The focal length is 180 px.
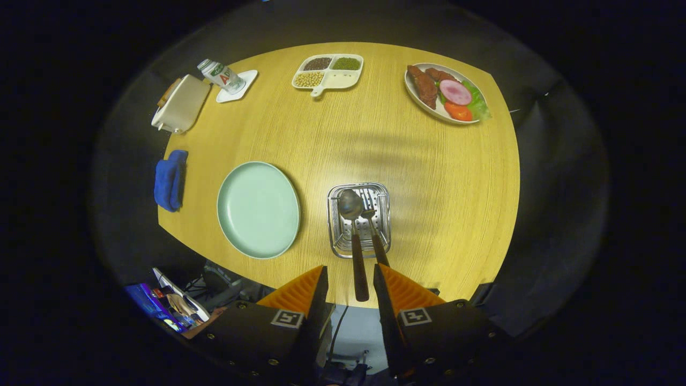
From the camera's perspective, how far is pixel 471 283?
0.279 meters

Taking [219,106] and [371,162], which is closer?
[371,162]

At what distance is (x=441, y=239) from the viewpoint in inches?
11.37

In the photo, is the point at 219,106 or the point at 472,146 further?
the point at 219,106

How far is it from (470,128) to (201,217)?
2.306 ft

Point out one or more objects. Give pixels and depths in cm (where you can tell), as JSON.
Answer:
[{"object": "holder", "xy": [333, 225]}, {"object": "bench", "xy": [429, 161], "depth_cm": 29.1}]

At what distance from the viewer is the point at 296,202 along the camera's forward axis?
295mm

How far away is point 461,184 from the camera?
0.282 metres

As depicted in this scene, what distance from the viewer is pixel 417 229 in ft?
0.967

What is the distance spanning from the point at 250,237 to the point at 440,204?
15.38 inches

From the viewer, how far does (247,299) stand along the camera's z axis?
1118 mm

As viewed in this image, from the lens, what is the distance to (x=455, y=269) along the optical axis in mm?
285

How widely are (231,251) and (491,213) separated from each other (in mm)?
598

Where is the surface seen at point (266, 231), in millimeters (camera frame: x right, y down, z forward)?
(-166, 73, 325)

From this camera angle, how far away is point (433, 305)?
0.239ft

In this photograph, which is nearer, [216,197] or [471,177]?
[471,177]

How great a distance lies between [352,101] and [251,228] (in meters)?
0.369

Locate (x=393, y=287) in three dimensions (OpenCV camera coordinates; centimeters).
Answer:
(3.0, 6.6, 9.9)
